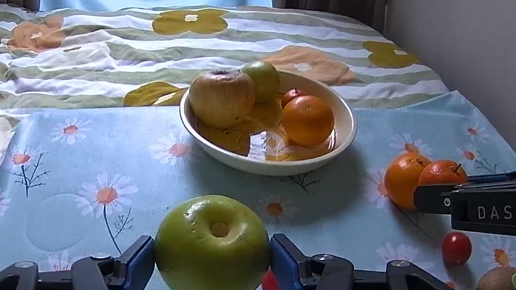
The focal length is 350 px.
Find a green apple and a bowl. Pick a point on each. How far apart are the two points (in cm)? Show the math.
Green apple: pixel (211, 249), depth: about 13.0 cm
Bowl: pixel (345, 139), depth: about 36.3 cm
Difference in the image plane: about 15.7 cm
Depth difference = 36.3 - 13.0 = 23.3 cm
Distance = sqrt(difference in the image plane^2 + depth difference^2) = sqrt(15.7^2 + 23.3^2) = 28.1 cm
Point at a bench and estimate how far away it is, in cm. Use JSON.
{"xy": [134, 167], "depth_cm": 36.5}
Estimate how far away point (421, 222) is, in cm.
30.8
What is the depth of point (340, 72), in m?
0.918
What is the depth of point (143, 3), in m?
1.551
